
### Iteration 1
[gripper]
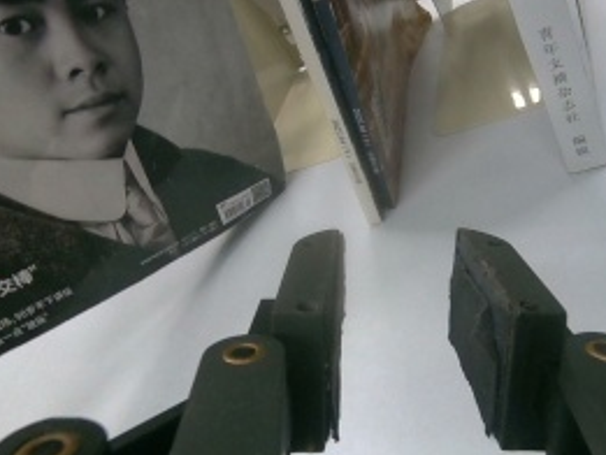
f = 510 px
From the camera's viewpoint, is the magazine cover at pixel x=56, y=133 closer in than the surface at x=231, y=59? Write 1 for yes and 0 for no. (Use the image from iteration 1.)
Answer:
1

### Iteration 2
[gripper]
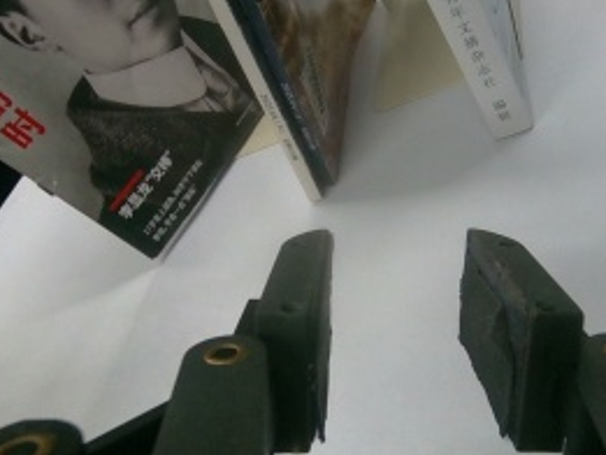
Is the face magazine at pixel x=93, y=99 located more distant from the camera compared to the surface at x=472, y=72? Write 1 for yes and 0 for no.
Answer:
1
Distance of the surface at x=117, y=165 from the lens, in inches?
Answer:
about 12.0 inches
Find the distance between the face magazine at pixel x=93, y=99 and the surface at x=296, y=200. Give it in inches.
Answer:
about 4.9 inches
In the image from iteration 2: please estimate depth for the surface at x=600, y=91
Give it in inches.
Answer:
about 7.5 inches
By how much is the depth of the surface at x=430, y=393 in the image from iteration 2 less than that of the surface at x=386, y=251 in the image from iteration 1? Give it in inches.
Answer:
3.1 inches
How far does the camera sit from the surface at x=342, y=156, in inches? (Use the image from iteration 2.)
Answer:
about 10.7 inches
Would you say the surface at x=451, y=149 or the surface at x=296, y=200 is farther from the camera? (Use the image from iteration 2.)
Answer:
the surface at x=296, y=200
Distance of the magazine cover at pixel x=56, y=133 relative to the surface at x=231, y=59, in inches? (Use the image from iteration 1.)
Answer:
about 3.9 inches
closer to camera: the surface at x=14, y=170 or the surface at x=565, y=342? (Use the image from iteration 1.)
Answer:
the surface at x=565, y=342
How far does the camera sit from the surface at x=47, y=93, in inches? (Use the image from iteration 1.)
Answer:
about 9.6 inches
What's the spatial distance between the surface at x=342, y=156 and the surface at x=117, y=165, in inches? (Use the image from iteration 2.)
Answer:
about 5.2 inches
